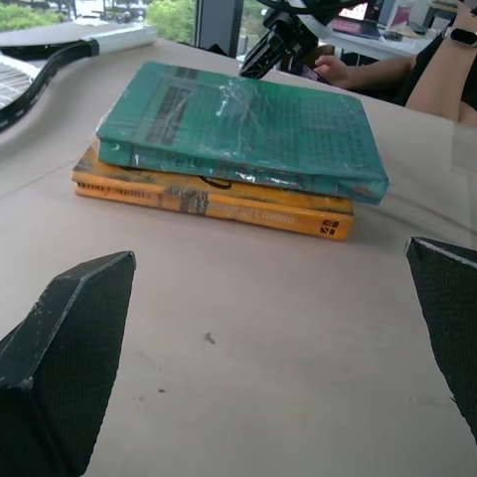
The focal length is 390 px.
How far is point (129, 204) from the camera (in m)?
0.295
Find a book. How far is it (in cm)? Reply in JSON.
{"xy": [320, 216], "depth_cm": 28.2}
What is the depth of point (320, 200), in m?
0.292
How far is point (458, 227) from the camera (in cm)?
33.9
